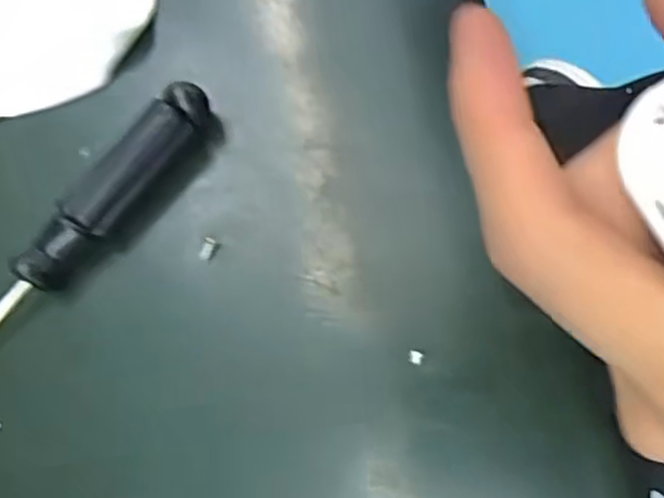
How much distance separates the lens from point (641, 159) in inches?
3.94

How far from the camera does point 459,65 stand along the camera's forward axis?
0.120 m

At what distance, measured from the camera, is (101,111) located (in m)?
0.203

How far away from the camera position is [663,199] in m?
0.097

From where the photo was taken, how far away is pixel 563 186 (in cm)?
11.1

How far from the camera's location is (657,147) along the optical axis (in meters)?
0.099
